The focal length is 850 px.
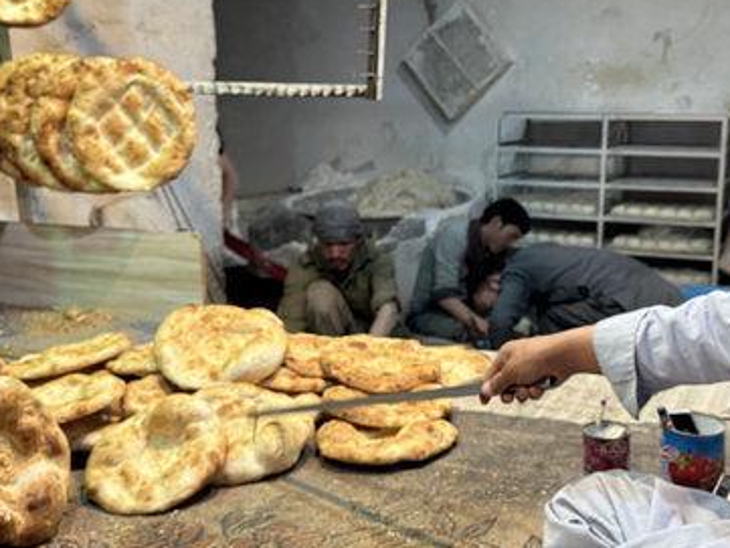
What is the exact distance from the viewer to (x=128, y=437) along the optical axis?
284cm

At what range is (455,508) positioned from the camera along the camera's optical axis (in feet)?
8.47

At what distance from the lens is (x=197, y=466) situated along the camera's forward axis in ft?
8.79

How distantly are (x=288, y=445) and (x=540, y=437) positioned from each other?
2.99ft

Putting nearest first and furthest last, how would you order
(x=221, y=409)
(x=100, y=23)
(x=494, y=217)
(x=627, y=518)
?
(x=627, y=518) < (x=221, y=409) < (x=100, y=23) < (x=494, y=217)

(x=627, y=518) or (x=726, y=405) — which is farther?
(x=726, y=405)

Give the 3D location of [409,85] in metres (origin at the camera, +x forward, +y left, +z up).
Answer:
(9.74, -0.53, 2.17)

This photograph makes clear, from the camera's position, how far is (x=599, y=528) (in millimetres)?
2062

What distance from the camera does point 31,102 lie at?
369 centimetres

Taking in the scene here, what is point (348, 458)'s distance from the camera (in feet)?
9.35

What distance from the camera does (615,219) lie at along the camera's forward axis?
804cm

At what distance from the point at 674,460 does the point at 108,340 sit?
2.14 m

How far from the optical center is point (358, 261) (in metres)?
6.24

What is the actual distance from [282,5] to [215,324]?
780 centimetres

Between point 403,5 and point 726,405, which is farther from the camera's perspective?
point 403,5

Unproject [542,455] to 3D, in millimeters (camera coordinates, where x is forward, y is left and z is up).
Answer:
(2909, -621, -632)

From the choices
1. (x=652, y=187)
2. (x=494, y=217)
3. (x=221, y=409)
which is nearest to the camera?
(x=221, y=409)

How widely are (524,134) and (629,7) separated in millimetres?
1706

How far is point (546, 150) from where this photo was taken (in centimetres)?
833

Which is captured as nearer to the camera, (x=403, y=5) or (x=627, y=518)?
(x=627, y=518)

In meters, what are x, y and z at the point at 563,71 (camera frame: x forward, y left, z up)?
(8.92, -2.14, 2.18)

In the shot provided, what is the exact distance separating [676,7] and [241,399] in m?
7.11

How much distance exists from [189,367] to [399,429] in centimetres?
82
